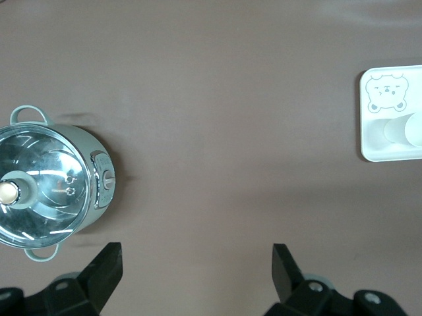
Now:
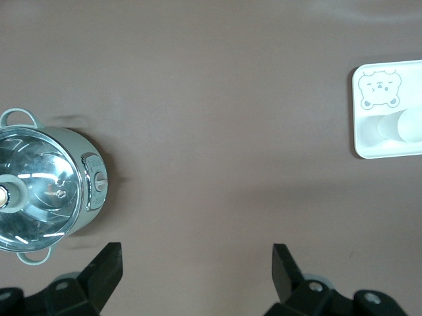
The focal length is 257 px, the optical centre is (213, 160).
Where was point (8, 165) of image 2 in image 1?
[16, 162]
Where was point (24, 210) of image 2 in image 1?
[31, 207]
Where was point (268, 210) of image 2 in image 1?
[273, 211]
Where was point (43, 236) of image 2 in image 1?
[50, 232]
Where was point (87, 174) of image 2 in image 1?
[96, 171]
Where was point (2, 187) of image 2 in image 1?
[13, 183]
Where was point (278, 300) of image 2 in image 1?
on the gripper
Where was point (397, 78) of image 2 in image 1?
[405, 82]
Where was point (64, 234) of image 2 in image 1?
[72, 230]
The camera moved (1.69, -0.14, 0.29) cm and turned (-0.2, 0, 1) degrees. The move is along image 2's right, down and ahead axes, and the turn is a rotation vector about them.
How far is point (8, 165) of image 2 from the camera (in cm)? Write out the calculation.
Same point in image 1: (16, 162)
Lens distortion: small
With the camera's turn undone = (16, 162) rotated by (0.2, 0, -1) degrees = (16, 165)
Shift in x = 16 - 8 = 8 px, too small to triangulate
Depth by eye ≈ 51.5 cm
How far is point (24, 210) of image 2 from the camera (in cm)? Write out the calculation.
Same point in image 1: (31, 207)
Lens distortion: small
With the camera's turn undone = (31, 207) rotated by (0.2, 0, -1) degrees = (32, 209)
Shift in x = 32 - 24 = 8 px, too small to triangulate
Depth by eye ≈ 53.7 cm
